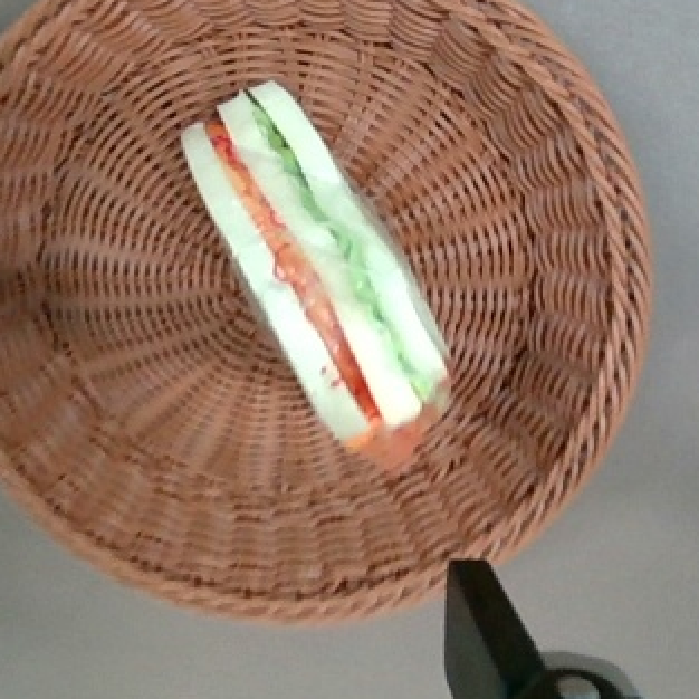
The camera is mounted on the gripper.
Which item needs a wide doorway for the arm to carry it through, the basket located at 112,374 or the sandwich?
The basket.
Compared with the spot now at the image centre, does the basket located at 112,374 slip out of the picture later or earlier when the camera turns left?
Later.
